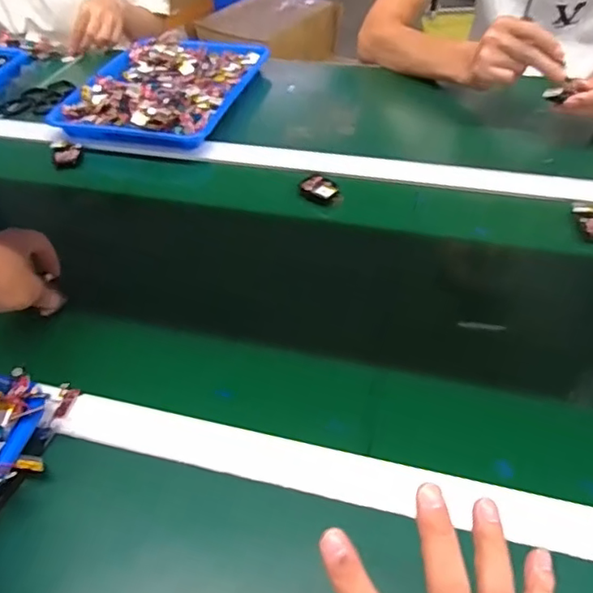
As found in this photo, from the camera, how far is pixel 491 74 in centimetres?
73.9

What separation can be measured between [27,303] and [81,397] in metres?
0.10

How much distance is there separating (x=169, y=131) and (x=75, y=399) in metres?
0.41

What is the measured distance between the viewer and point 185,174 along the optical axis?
2.469 ft

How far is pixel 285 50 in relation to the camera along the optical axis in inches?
89.87

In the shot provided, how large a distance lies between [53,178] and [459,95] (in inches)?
25.15

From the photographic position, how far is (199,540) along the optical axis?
0.37 m

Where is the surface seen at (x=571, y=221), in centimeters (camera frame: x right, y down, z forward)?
(30.3, -7.5, 62.0)

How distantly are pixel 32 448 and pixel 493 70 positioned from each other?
0.69 meters

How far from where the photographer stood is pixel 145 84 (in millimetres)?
873

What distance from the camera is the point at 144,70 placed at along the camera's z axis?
0.92 m

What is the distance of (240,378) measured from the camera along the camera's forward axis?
1.606ft

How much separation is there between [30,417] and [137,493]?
10.6cm

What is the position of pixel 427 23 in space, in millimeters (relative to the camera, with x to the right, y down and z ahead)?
(503, -1028, 2267)

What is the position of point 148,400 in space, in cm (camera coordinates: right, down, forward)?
(-13.7, 9.9, 47.9)

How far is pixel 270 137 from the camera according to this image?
2.628 ft

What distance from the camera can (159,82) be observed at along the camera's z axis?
0.89m
